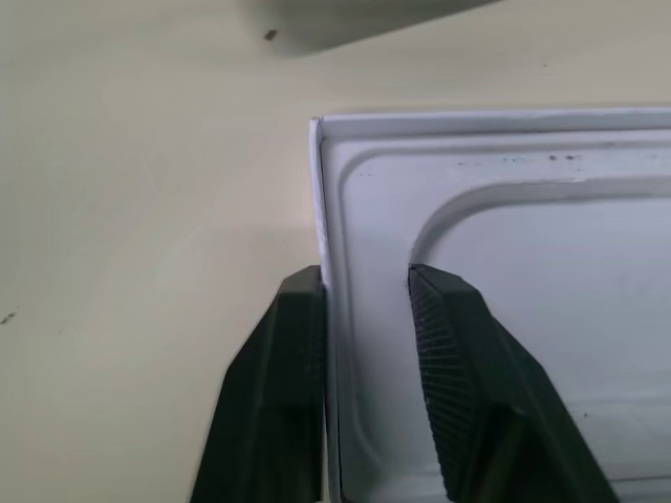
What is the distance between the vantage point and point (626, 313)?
10.5 cm

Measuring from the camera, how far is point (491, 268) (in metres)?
0.108

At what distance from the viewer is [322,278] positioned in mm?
92

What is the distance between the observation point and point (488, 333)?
6.8cm

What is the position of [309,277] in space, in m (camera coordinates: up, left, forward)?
(-0.005, 0.004, 0.085)

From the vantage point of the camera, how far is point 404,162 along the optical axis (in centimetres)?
11.0

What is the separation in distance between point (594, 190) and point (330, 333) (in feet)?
0.278

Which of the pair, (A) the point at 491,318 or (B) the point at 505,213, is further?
(B) the point at 505,213

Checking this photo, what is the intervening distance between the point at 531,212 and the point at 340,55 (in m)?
0.089

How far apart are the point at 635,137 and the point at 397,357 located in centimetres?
9.4

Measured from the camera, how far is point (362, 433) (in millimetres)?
87

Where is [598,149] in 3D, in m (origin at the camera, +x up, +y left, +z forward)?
(0.029, -0.076, 0.116)

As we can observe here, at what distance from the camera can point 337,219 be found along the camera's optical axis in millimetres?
104

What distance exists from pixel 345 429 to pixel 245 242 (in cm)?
6.0

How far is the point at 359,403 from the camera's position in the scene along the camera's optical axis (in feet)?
0.293

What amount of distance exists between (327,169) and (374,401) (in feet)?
0.190

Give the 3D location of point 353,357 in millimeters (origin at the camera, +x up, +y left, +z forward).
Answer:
(-24, -5, 93)

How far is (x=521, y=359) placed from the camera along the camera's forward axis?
65 millimetres

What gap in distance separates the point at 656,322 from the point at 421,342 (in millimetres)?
69

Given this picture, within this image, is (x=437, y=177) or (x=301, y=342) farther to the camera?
(x=437, y=177)

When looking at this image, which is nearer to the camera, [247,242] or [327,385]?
[327,385]
